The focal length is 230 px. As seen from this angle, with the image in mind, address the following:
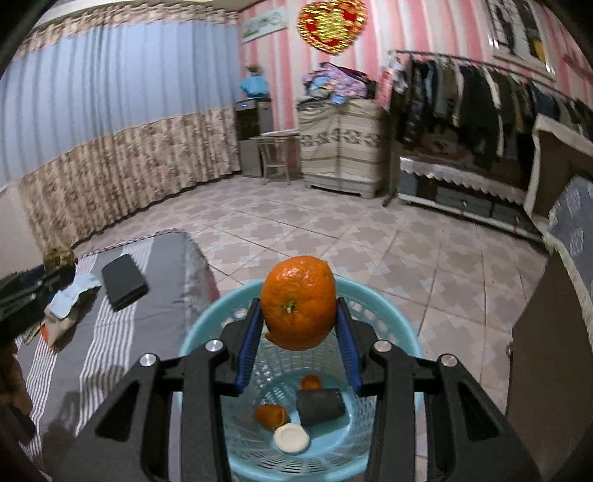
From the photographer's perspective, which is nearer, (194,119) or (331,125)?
(331,125)

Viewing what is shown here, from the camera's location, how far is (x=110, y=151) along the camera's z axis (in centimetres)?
161.0

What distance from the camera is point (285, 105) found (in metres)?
2.43

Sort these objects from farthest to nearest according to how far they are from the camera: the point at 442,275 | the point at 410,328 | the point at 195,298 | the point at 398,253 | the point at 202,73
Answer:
1. the point at 202,73
2. the point at 398,253
3. the point at 442,275
4. the point at 195,298
5. the point at 410,328

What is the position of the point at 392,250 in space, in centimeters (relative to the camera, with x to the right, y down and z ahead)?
(54.2, 4.3, 122.5)

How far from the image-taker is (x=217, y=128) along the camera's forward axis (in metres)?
2.54

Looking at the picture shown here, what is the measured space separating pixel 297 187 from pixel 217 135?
1.34 m

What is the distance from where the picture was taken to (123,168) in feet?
5.96

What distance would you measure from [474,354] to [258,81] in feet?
10.47

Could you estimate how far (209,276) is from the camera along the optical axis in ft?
1.76

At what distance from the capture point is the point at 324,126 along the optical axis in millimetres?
1813

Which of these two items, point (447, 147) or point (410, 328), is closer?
point (410, 328)

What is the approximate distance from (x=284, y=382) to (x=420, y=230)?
1402mm

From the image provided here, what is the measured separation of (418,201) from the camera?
5.600ft

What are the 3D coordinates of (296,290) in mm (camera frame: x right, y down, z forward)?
(0, 22, 105)

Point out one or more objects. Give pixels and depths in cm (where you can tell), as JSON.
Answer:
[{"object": "grey roll", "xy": [320, 406], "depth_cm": 28.8}, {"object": "white disc", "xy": [291, 439], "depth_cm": 27.2}, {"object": "clothes rack", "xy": [481, 99]}, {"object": "orange mandarin", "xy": [296, 297], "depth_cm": 10.4}, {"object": "basket", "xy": [371, 292], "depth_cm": 26.2}]

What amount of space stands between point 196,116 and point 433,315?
2973 mm

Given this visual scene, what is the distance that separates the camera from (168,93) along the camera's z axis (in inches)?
73.87
